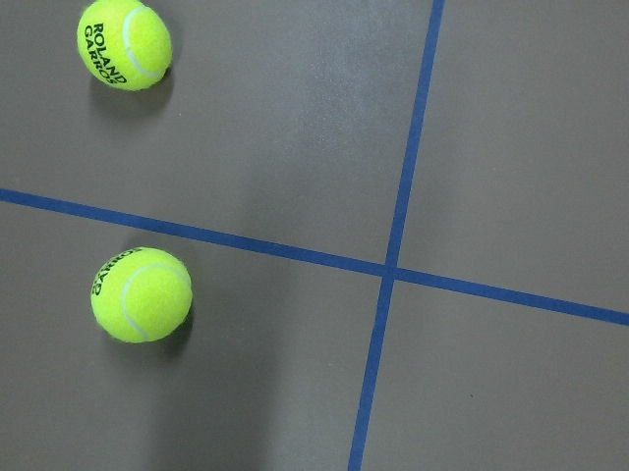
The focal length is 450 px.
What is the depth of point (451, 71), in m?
0.395
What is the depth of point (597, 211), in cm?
38.3
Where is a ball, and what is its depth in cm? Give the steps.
Pixel: (142, 288)
Opposite edges: (141, 247), (141, 341)
Apparent size = 341 - 247 = 94 px
Actual size ≈ 6.6 cm
Distance = focal length * actual size / apparent size = 450 * 6.6 / 94 = 31.6 cm
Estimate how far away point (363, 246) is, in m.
0.375
